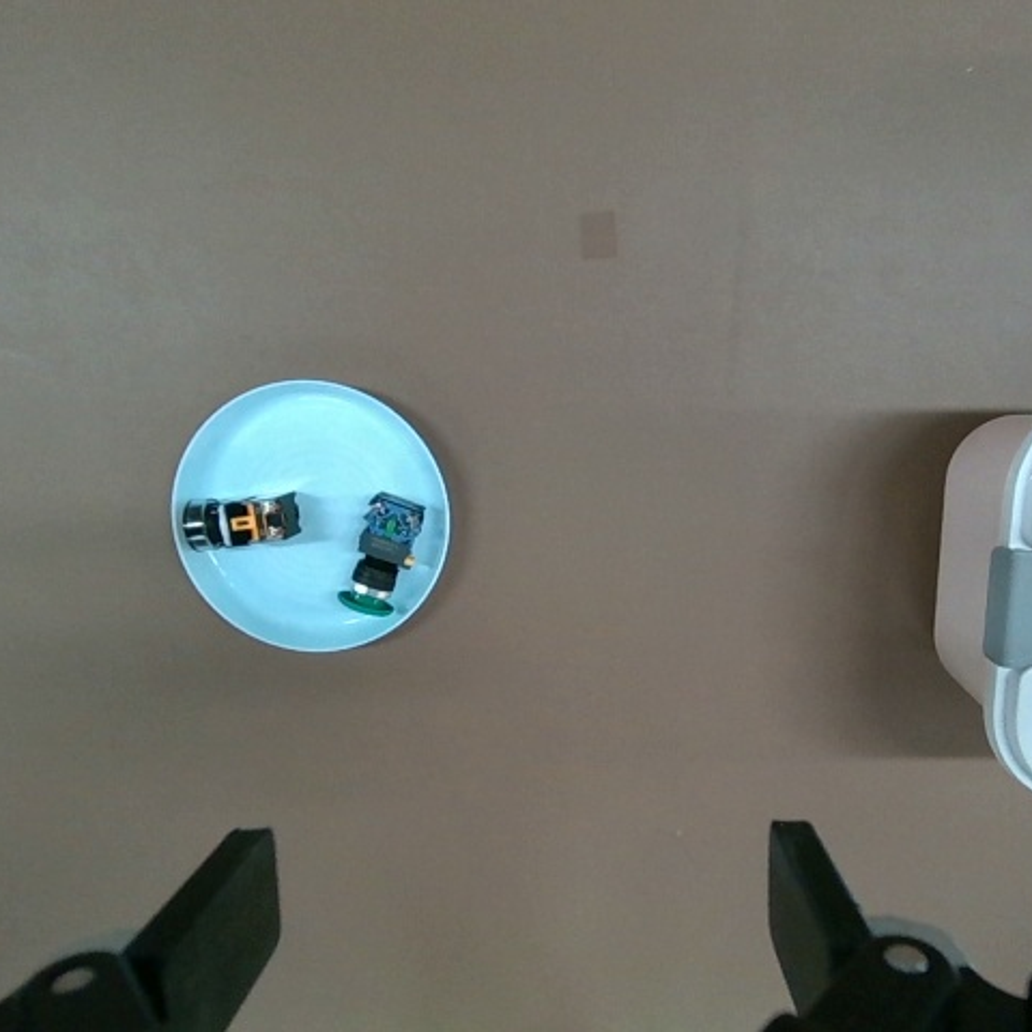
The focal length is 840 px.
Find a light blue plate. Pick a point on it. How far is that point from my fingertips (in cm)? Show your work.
Where the fingertips would meet: pixel (529, 840), depth ≈ 16.4 cm
Light blue plate: pixel (327, 441), depth ≈ 56.6 cm
Forward = object depth - fingertip depth = 56.6 - 16.4 = 40.2 cm
Right of the fingertips ≈ -16.2 cm
Down from the fingertips ≈ -12.0 cm
Total distance = sqrt(forward^2 + right^2 + down^2) = sqrt(40.2^2 + (-16.2)^2 + (-12.0)^2) = 45.0 cm
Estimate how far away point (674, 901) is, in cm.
63.4
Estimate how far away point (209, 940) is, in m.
0.122
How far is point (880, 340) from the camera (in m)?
0.564
